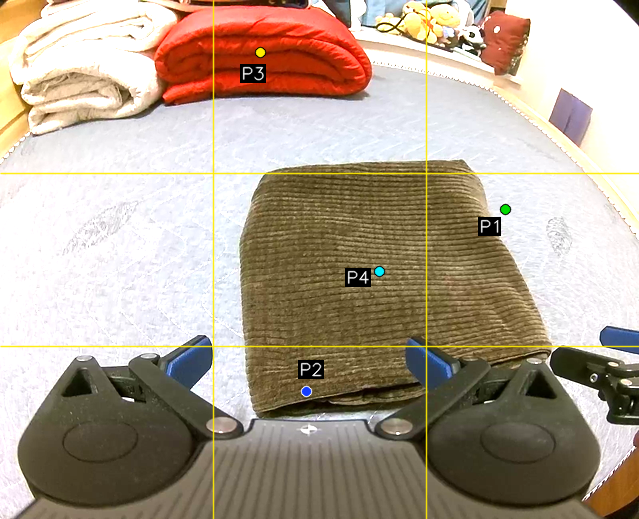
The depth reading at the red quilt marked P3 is 23.7 in.
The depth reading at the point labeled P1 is 18.5 in.
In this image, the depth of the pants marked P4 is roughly 10.9 in.
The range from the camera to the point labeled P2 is 8.6 in.
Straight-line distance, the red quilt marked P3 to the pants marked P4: 26.1 in.
